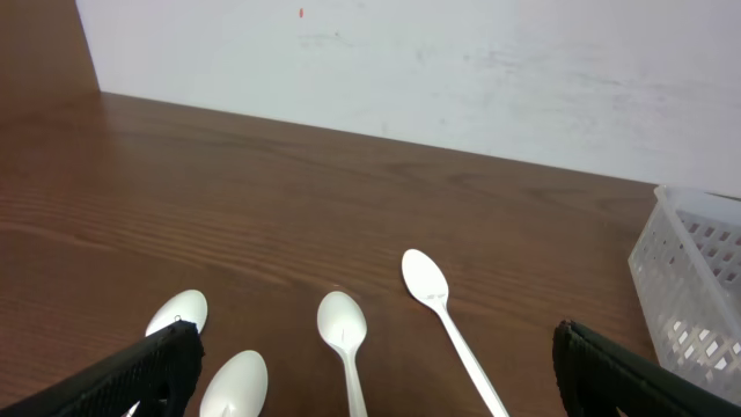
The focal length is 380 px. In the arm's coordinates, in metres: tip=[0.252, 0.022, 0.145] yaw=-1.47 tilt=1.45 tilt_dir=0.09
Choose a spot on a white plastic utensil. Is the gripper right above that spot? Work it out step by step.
White plastic utensil: at (425, 282)
Going straight down, the gripper lands: below the picture
Error right in the picture ≈ 0.065 m
Error up in the picture ≈ 0.181 m
Picture right, in the arm's axes = (cos(yaw), sin(yaw)) = (cos(-1.47), sin(-1.47)) = (0.101, -0.995)
Picture up, in the arm's axes = (-sin(yaw), cos(yaw)) = (0.995, 0.101)
Move = error right · picture right + error up · picture up = 0.065 · (0.101, -0.995) + 0.181 · (0.995, 0.101) = (0.187, -0.046) m
Target = tip + move = (0.252, 0.022) + (0.187, -0.046) = (0.439, -0.024) m
Distance to move = √(0.187² + (-0.046)²) = 0.193 m
Lined up (within 0.02 m)? 0.193 ≥ 0.02, so no
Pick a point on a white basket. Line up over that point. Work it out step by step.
White basket: at (686, 256)
Going straight down, the gripper lands: below the picture
Error right in the picture ≈ 0.254 m
Error up in the picture ≈ 0.161 m
Picture right, in the arm's axes = (cos(yaw), sin(yaw)) = (cos(-1.47), sin(-1.47)) = (0.101, -0.995)
Picture up, in the arm's axes = (-sin(yaw), cos(yaw)) = (0.995, 0.101)
Move = error right · picture right + error up · picture up = 0.254 · (0.101, -0.995) + 0.161 · (0.995, 0.101) = (0.186, -0.236) m
Target = tip + move = (0.252, 0.022) + (0.186, -0.236) = (0.438, -0.214) m
Distance to move = √(0.186² + (-0.236)²) = 0.300 m
Lined up to begin with (within 0.02 m)? 0.300 ≥ 0.02, so no
